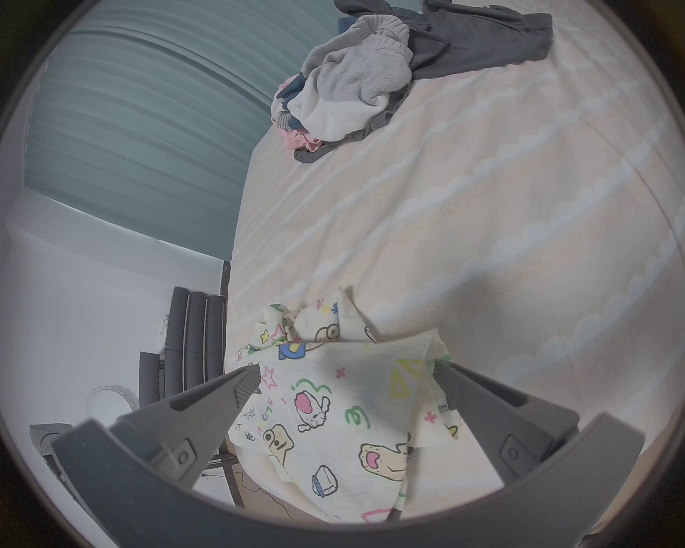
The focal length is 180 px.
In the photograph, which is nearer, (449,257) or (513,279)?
(513,279)

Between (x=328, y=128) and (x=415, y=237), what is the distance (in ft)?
0.793

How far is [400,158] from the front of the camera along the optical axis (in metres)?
0.194

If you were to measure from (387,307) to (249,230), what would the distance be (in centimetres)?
47.5

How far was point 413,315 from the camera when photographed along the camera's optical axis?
14.1 cm

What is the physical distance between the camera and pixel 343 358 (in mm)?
124

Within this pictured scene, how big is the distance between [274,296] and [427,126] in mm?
327

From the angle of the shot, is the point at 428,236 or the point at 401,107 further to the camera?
the point at 401,107

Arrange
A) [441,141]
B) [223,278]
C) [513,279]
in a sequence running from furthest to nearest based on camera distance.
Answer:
[223,278], [441,141], [513,279]

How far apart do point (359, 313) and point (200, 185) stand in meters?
1.780

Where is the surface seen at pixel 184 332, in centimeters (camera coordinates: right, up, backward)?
(-138.7, -51.1, -127.7)

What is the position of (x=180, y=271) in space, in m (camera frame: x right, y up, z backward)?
(-1.614, 0.028, -1.481)

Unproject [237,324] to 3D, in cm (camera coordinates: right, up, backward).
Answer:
(-23.8, -11.4, -37.7)

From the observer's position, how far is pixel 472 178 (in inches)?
5.25

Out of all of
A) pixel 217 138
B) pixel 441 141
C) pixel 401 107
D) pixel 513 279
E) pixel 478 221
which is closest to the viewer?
pixel 513 279

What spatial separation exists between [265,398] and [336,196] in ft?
0.875

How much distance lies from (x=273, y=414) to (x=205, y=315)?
1886 millimetres

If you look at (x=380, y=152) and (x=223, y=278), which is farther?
(x=223, y=278)

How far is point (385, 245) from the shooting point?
0.175m

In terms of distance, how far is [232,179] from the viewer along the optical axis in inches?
51.20

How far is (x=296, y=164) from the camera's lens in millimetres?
397

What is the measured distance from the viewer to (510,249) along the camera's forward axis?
4.12 inches

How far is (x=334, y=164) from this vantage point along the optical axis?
283mm
